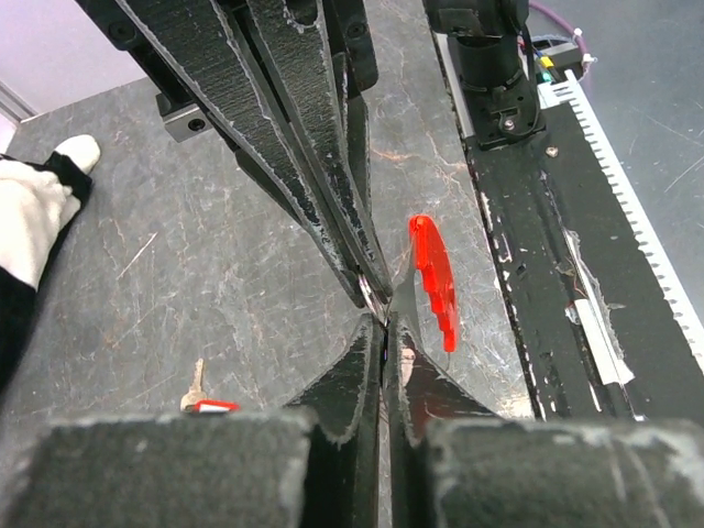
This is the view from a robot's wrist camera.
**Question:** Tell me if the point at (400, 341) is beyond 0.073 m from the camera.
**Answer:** Yes

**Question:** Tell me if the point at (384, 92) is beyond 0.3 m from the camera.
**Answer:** Yes

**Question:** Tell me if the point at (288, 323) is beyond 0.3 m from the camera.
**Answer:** Yes

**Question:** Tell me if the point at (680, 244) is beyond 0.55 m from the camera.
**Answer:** No

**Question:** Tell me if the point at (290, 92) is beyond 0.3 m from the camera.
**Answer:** No

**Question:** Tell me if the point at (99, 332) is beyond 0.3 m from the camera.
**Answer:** Yes

